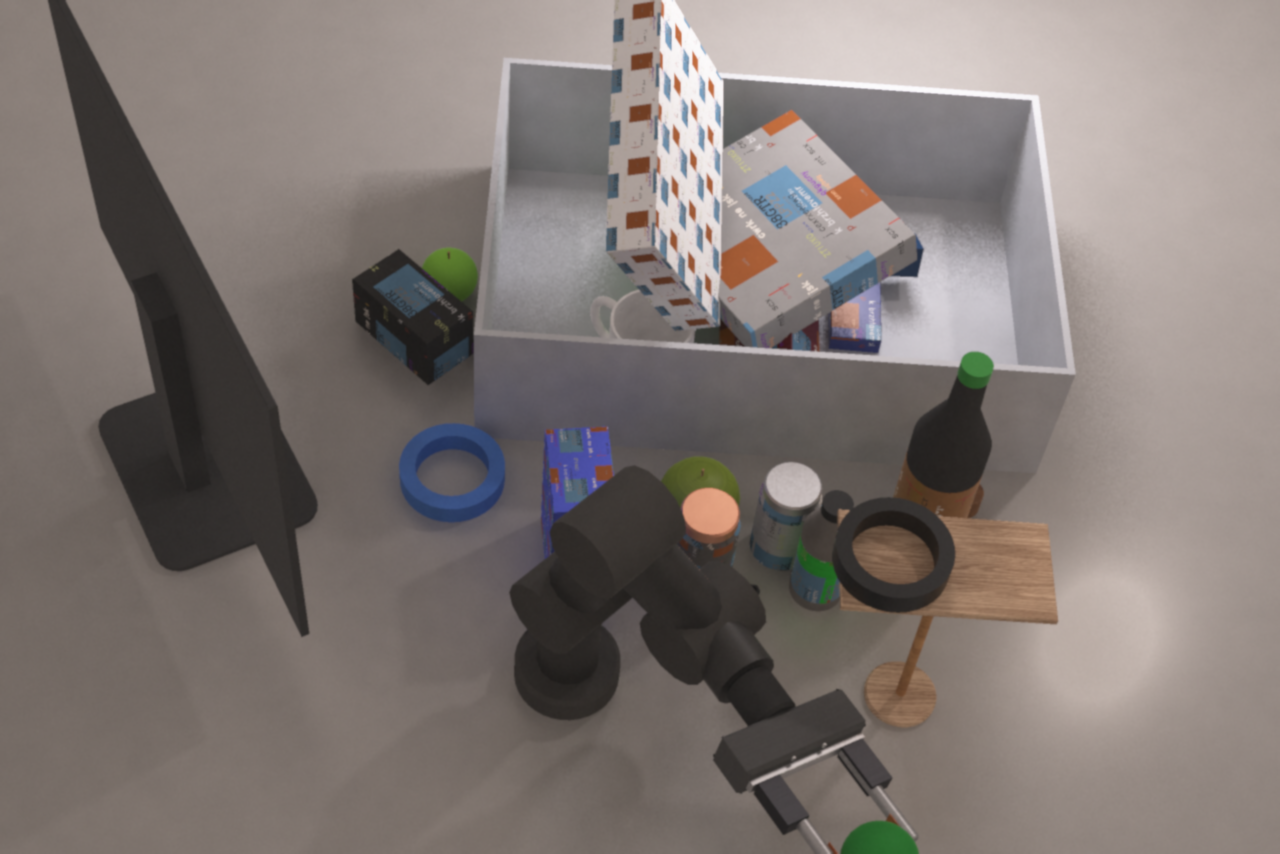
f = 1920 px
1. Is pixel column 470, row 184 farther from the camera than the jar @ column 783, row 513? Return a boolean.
True
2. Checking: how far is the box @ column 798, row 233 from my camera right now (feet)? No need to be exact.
7
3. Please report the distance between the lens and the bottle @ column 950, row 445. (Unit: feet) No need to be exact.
6
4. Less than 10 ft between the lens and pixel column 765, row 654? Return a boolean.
True
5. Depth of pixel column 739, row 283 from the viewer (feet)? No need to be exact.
7
